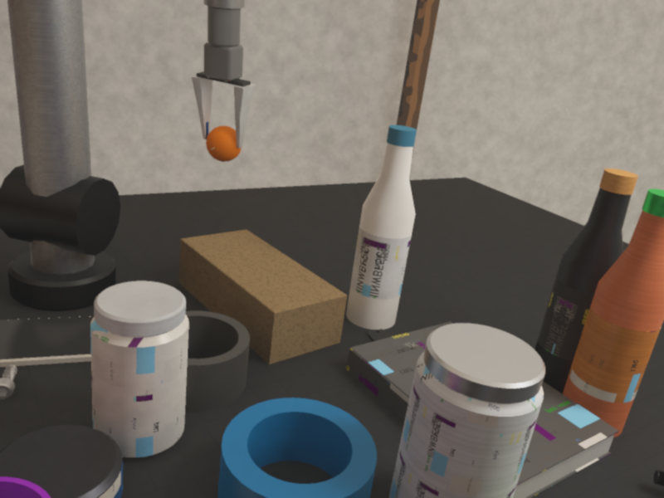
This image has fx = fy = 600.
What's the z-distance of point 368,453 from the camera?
17.1 in.
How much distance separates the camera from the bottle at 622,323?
20.7 in.
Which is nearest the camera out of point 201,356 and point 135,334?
Point 135,334.
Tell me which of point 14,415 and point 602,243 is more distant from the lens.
Point 602,243.
